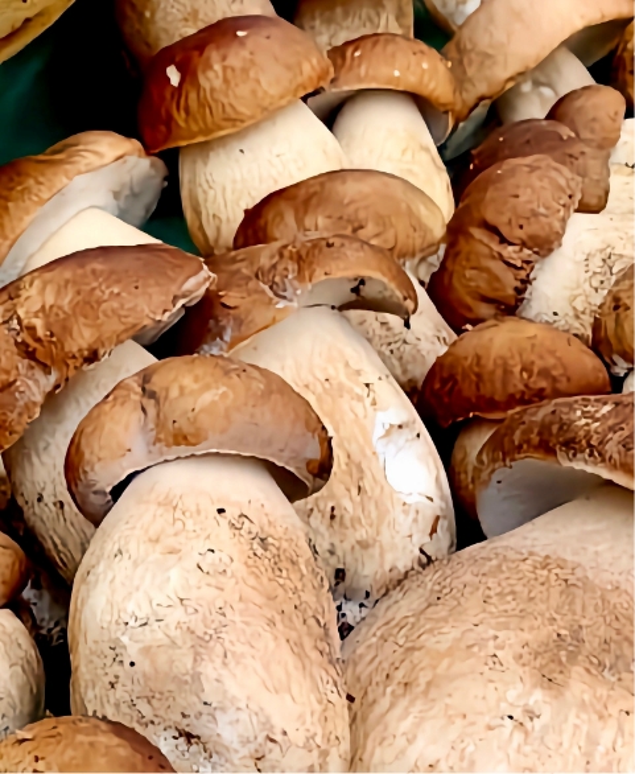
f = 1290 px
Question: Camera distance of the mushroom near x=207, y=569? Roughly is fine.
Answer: Looks like 34cm.

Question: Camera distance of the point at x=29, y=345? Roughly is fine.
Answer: Looks like 37cm.

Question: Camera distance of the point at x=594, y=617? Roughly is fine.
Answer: Looks like 35cm.

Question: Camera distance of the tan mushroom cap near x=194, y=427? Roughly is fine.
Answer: Looks like 34cm.

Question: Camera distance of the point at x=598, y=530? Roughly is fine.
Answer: Looks like 38cm.

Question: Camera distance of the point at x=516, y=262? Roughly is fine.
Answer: Looks like 46cm.

